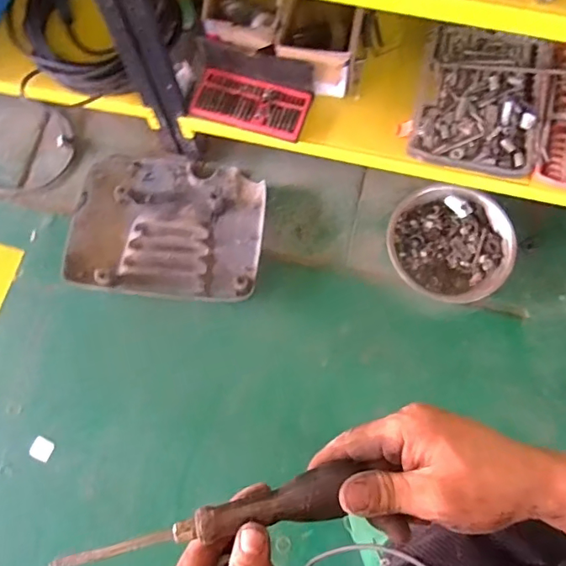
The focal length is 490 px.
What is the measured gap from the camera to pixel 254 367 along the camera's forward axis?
136.4cm

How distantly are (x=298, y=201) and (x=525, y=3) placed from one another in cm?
81.5

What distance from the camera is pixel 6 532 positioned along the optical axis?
4.106 feet

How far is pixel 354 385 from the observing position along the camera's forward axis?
4.399 feet

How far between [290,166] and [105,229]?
59.9cm

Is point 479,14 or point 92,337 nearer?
point 479,14

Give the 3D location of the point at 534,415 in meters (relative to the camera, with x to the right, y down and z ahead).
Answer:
(0.694, 0.366, 1.359)

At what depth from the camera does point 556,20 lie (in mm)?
779

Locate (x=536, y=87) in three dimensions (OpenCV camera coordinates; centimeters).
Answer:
(66.3, -51.3, 128.4)

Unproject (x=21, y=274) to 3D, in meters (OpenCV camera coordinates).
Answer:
(-0.777, -0.025, 1.470)

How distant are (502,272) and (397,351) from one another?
1.242 feet

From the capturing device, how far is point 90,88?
1.351 m

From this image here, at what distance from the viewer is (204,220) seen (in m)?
1.482

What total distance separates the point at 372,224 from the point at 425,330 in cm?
35.9

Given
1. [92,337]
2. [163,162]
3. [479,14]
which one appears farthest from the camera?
[163,162]

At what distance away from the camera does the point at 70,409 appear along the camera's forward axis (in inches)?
53.38

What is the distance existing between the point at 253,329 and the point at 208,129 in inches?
22.69

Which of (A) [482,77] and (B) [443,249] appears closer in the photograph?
(A) [482,77]

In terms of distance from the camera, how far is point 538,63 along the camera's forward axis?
1.317 metres

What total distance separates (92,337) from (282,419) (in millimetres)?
582

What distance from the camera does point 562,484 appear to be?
0.284 metres

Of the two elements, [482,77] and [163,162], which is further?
[163,162]

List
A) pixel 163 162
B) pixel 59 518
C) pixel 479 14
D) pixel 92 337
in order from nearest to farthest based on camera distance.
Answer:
pixel 479 14, pixel 59 518, pixel 92 337, pixel 163 162
